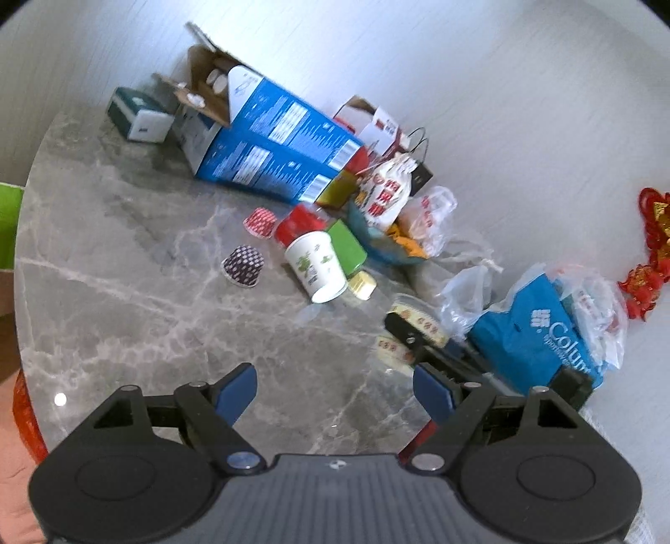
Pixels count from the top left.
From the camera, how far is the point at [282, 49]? 55.4 cm
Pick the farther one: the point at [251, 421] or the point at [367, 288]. the point at [367, 288]
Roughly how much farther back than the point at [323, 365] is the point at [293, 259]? 7.8 cm
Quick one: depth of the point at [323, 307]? 42.3 cm
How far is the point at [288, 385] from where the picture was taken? 28.3 cm
